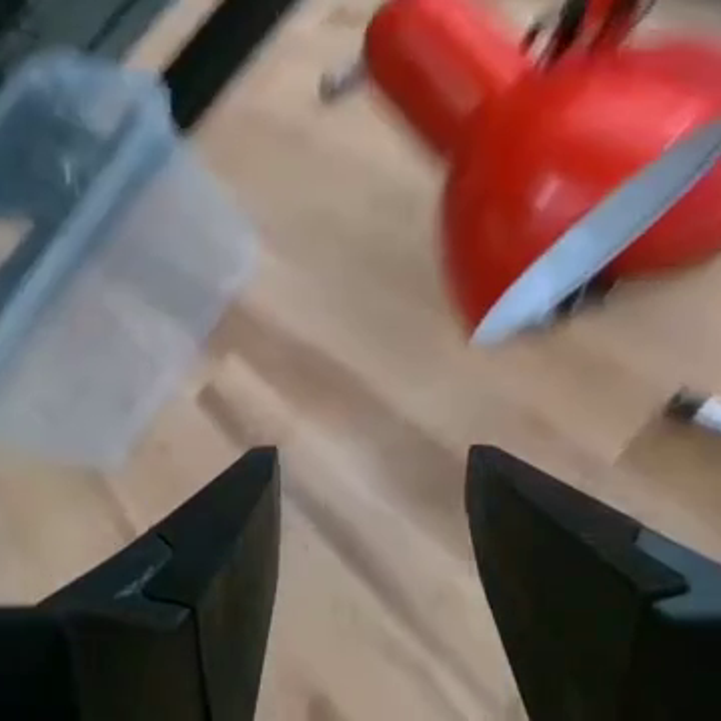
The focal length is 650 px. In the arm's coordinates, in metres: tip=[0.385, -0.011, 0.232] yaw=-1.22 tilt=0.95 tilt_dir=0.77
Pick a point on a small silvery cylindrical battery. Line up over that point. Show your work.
Small silvery cylindrical battery: at (719, 413)
Where the gripper would land: (606, 615)
Error right in the image: about 0.066 m
Error up in the image: about 0.085 m
Image right, in the arm's axes = (cos(yaw), sin(yaw)) = (cos(-1.22), sin(-1.22)) = (0.344, -0.939)
Image up, in the arm's axes = (-sin(yaw), cos(yaw)) = (0.939, 0.344)
Move = error right * image right + error up * image up = 0.066 * (0.344, -0.939) + 0.085 * (0.939, 0.344) = (0.103, -0.033) m
Target = tip + move = (0.385, -0.011) + (0.103, -0.033) = (0.488, -0.044) m
Length of the move = sqrt(0.103^2 + (-0.033)^2) = 0.108 m
Already lined up (within 0.02 m)? 0.108 >= 0.02, so no
